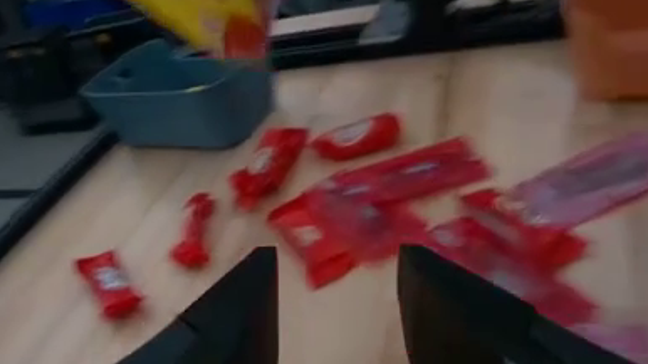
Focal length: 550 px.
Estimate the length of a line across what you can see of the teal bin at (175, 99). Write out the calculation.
True size: about 21.4 cm
Edge pixels: (81, 91), (270, 97)
Size in pixels = sqrt((270 - 81)^2 + (97 - 91)^2) = 189 px
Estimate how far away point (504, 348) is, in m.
0.065
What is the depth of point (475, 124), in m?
0.480
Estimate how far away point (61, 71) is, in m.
2.711
